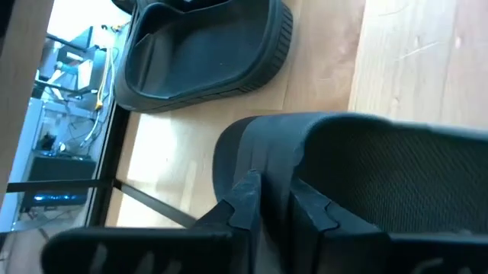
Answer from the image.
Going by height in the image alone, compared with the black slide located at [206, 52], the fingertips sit lower.
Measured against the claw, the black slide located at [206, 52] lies left.
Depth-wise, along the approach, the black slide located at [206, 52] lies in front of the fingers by 13 cm.
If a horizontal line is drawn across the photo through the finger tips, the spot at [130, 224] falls below it.
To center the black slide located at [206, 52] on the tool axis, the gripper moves 5 cm to the left and 5 cm up.
